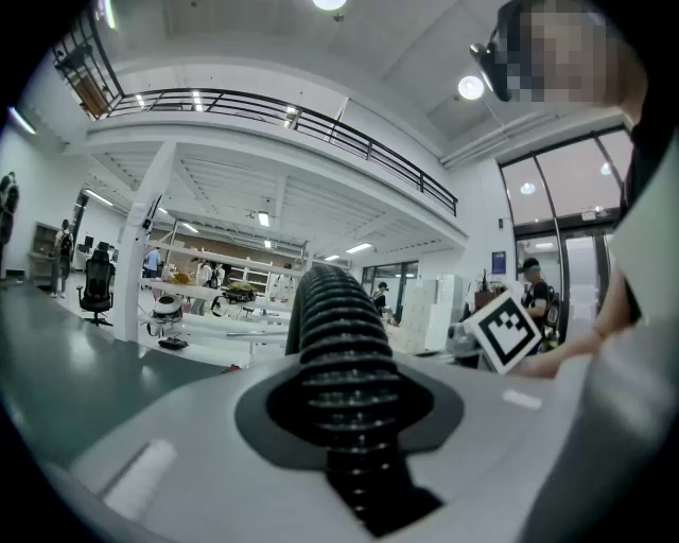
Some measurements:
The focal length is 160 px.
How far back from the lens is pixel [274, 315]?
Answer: 2.32 m.
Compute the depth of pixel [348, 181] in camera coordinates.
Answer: 1.96 m.
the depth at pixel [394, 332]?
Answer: 4.16 m.
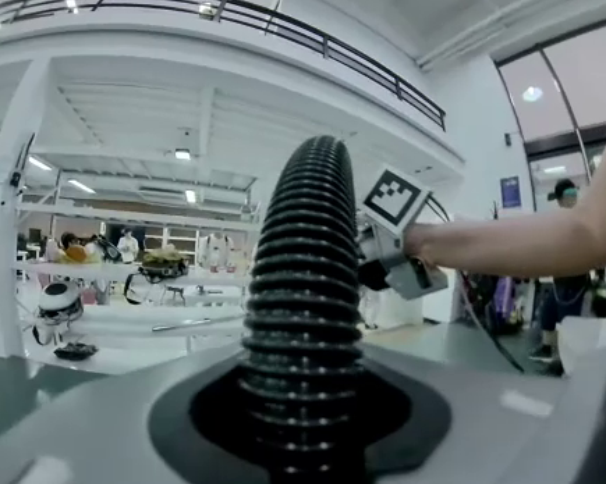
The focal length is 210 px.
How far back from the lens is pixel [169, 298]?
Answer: 3.94 m.
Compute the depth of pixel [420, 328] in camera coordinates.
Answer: 2.87 m.
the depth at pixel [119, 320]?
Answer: 1.24 m.
